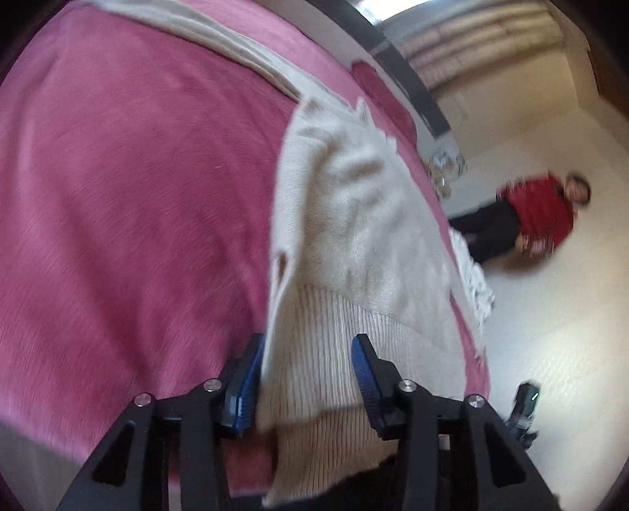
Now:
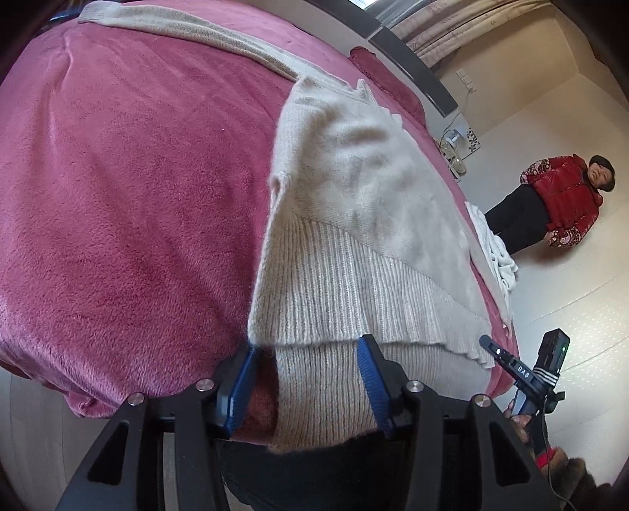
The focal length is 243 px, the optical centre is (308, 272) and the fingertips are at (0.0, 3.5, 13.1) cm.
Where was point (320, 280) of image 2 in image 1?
[314, 352]
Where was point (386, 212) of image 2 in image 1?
[378, 262]
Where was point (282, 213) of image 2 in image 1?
[286, 294]
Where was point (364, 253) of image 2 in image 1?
[355, 314]
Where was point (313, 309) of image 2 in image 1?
[309, 383]
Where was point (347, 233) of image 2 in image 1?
[340, 296]
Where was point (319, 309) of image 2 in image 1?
[314, 383]
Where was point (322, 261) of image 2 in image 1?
[316, 331]
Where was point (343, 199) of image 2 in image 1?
[338, 254]
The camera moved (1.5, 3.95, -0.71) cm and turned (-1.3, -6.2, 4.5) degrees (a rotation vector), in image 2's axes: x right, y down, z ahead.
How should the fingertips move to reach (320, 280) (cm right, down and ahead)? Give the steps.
In image 1: (314, 352)
Lens distortion: small
Without the rotation = (314, 352) rotated by (1.3, 6.2, -4.5) degrees = (346, 345)
Parallax in y = 345 - 280 = 65 px
Pixels from centre = 345 - 272 = 73 px
Depth = (focal length * move down - pixels from centre * move ahead) / parallax = (243 * 3.95 - 73 * (-0.71)) / 65 = (959.85 - (-51.83)) / 65 = 1011.68 / 65 = 15.6 cm
Right of the camera = (x - centre x) * depth / focal length = (320 - 308) * 15.6 / 243 = 0.8 cm
Down from the camera = (y - centre y) * depth / focal length = (280 - 272) * 15.6 / 243 = 0.5 cm
Offset = (right, down, depth) - fingertips = (0.8, 0.5, 15.6) - (0.0, 3.5, 13.1) = (0.8, -3.0, 2.5) cm
Would closing now pinch that exact spot? no
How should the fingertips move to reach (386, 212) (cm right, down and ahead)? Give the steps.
In image 1: (378, 262)
Lens distortion: too large to triangulate
Depth: about 22.9 cm
Right of the camera: about 7.7 cm
Down from the camera: about -6.0 cm
Offset = (right, down, depth) - fingertips = (7.7, -6.0, 22.9) - (0.0, 3.5, 13.1) = (7.7, -9.5, 9.8) cm
Would closing now pinch that exact spot? no
